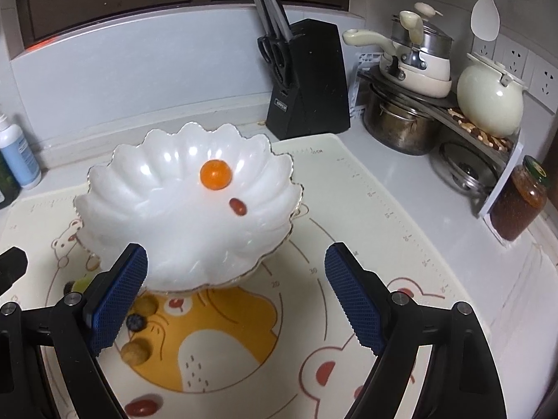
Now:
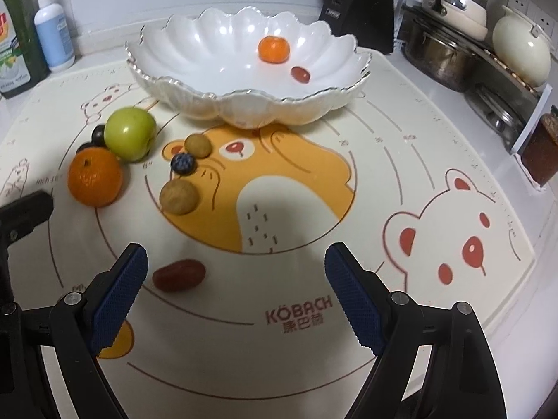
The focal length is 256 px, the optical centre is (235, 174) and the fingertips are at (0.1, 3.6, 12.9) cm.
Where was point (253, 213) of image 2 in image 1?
[191, 363]
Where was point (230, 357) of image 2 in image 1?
out of view
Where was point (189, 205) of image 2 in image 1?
[143, 357]
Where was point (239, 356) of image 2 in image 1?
out of view
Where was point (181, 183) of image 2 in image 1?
[136, 341]
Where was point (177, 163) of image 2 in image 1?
[130, 325]
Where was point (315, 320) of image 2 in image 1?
out of view
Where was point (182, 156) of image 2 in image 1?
[133, 318]
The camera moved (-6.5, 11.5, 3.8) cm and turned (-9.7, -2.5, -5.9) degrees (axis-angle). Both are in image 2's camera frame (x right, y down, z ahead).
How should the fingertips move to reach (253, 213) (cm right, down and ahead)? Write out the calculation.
Same point in image 1: (191, 363)
Lens distortion: too large to triangulate
Depth by eye ≈ 19.1 cm
Right of the camera = (x - centre x) · depth / focal length = (253 - 235) · 19.1 / 256 = 1.3 cm
Down from the camera = (y - centre y) · depth / focal length = (213 - 174) · 19.1 / 256 = 2.9 cm
Offset = (right, down, depth) - fingertips = (1.3, 2.9, 19.1) - (0.1, 3.6, 12.9) = (1.2, -0.7, 6.2) cm
Between the fingers? no
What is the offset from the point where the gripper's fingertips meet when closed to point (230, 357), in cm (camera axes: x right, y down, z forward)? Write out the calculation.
Same point in image 1: out of view, so can't triangulate
Depth by eye ≈ 12.3 cm
Right of the camera ≈ -0.3 cm
Down from the camera ≈ 10.8 cm
Offset = (right, down, depth) - fingertips = (-0.3, 10.8, 12.3) - (0.1, 3.6, 12.9) = (-0.4, 7.2, -0.6) cm
Between the fingers? no
